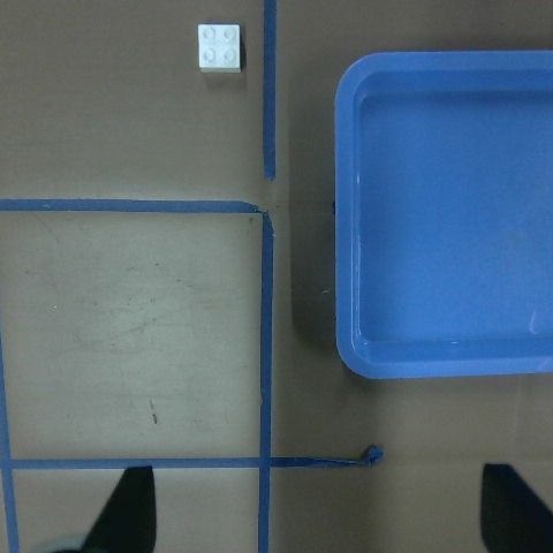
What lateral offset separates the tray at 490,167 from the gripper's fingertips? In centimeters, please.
17.0 cm right or so.
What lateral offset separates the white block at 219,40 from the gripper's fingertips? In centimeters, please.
6.0 cm left or so.
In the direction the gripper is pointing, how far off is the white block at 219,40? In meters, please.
Around 0.288 m forward.
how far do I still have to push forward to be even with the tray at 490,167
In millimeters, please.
Approx. 314 mm.
